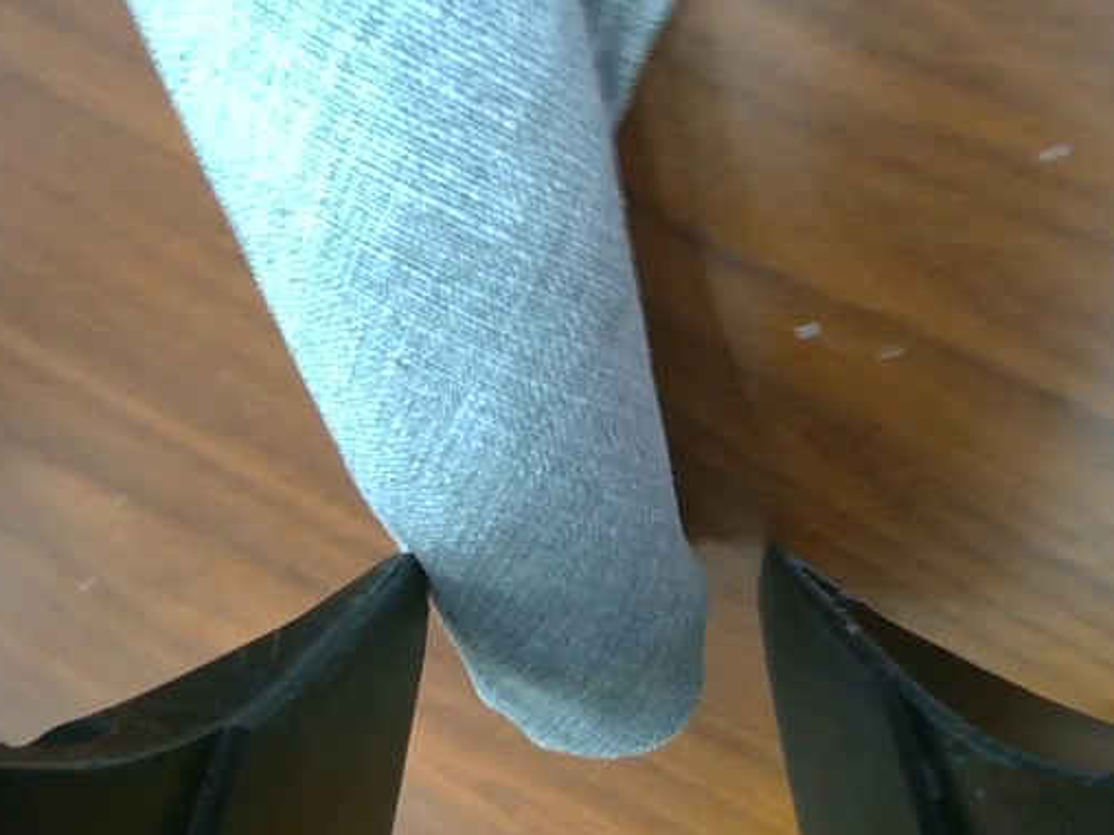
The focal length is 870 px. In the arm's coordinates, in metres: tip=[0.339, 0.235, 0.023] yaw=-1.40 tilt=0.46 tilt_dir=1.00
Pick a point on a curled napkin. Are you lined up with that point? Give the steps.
Curled napkin: at (400, 101)
Spot straight below the gripper: (592, 571)
Gap right in the picture: about -0.015 m
Gap up in the picture: about 0.079 m
Picture right, in the arm's axes = (cos(yaw), sin(yaw)) = (cos(-1.40), sin(-1.40)) = (0.170, -0.985)
Picture up, in the arm's axes = (-sin(yaw), cos(yaw)) = (0.985, 0.170)
Move = gap right * picture right + gap up * picture up = -0.015 * (0.170, -0.985) + 0.079 * (0.985, 0.170) = (0.075, 0.028) m
Target = tip + move = (0.339, 0.235) + (0.075, 0.028) = (0.414, 0.263) m
Distance to move = sqrt(0.075^2 + 0.028^2) = 0.080 m
Lined up (within 0.02 m)? 0.080 >= 0.02, so no
